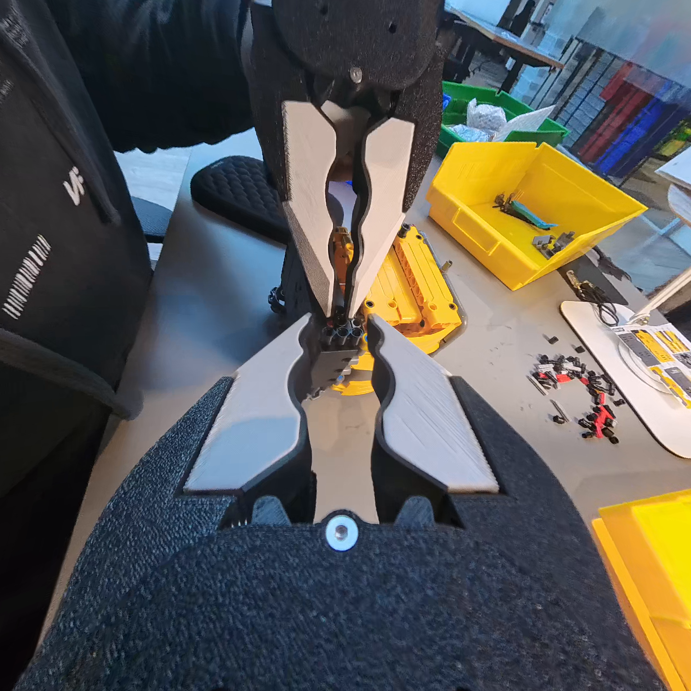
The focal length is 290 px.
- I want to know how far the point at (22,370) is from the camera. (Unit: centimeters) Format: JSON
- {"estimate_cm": 12.7}
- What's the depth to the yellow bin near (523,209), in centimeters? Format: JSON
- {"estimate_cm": 55.3}
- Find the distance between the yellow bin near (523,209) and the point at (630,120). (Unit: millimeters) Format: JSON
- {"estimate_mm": 4983}
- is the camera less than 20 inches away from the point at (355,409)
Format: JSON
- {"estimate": true}
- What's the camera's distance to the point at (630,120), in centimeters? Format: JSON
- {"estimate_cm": 353.0}
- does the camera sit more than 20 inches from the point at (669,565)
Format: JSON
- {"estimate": false}
